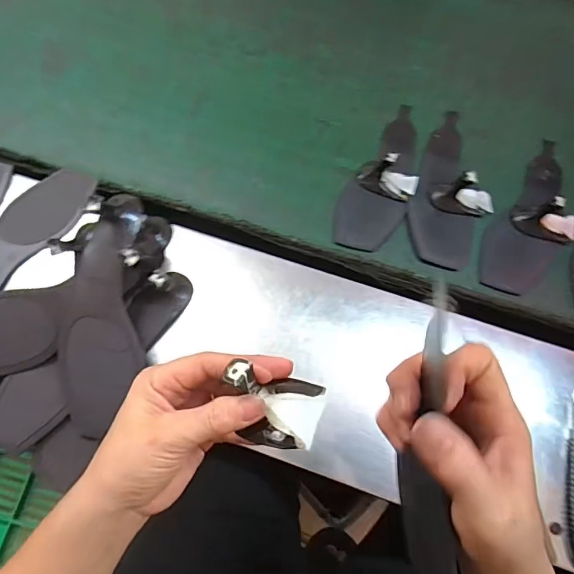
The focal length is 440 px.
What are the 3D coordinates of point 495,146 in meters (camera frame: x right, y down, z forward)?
(0.273, -0.184, 0.579)

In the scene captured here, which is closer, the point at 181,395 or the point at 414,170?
the point at 181,395

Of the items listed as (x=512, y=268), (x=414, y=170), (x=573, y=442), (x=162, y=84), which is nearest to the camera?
(x=573, y=442)

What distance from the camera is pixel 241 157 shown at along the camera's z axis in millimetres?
572

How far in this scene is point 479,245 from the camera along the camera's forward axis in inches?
20.26

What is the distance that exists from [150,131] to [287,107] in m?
0.187

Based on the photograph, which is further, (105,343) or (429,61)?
(429,61)

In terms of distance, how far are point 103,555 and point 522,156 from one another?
609 millimetres

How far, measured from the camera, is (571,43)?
0.644m

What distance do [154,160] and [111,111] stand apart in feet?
0.316

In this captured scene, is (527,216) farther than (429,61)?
No

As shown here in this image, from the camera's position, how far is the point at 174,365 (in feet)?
0.939

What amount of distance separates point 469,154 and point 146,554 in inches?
23.60

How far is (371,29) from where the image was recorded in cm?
67.1

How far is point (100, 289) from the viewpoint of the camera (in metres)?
0.415

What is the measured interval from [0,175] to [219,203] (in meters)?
0.261

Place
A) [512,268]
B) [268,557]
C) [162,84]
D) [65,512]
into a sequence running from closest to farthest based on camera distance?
[65,512], [268,557], [512,268], [162,84]

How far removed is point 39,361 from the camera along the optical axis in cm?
42.7

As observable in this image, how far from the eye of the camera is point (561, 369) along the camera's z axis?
0.442 m

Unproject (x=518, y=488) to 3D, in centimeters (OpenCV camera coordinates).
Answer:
(11.7, 10.2, 22.4)

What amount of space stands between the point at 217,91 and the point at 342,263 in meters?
0.308

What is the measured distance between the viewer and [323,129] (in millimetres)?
586

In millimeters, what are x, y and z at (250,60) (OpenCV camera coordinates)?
(-53, -324, 632)
